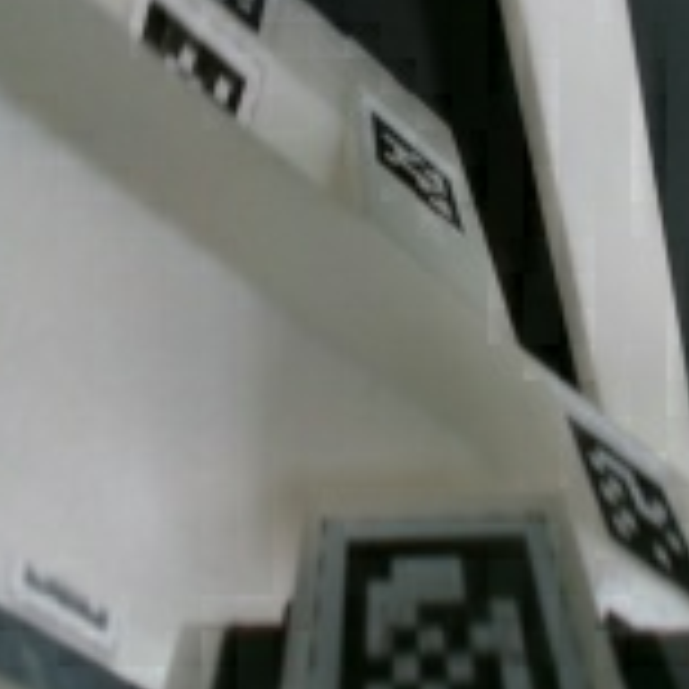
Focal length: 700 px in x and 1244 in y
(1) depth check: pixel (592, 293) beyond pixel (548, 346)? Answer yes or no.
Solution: No.
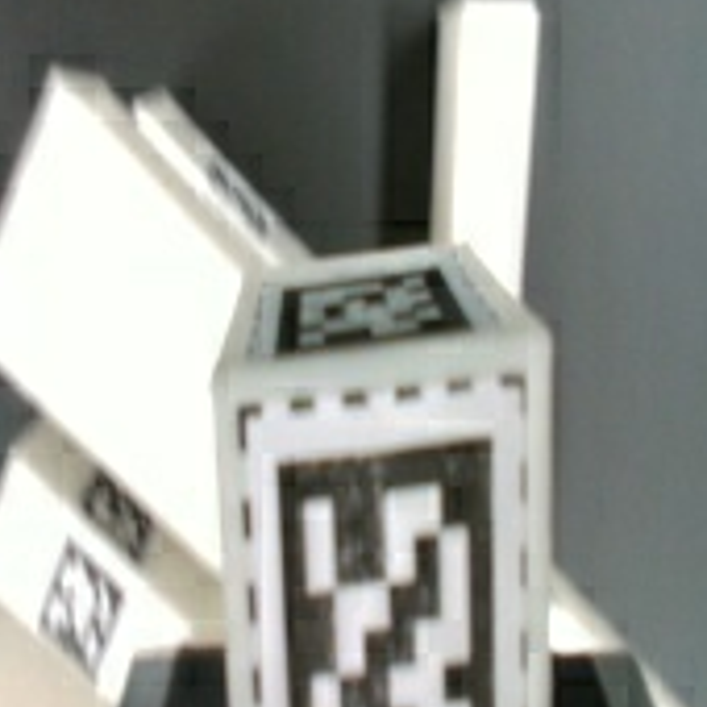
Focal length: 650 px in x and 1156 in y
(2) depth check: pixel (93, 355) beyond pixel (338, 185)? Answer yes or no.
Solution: No.
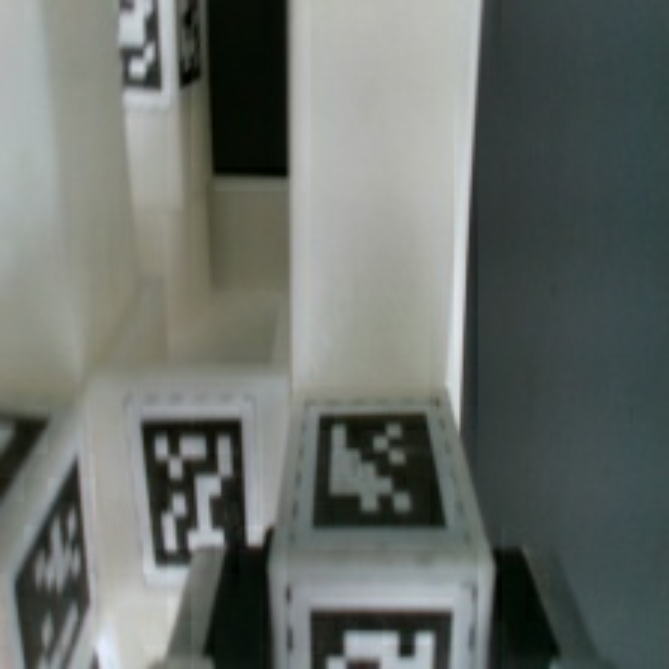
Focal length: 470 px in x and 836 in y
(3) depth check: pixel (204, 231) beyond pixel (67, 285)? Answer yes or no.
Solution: Yes.
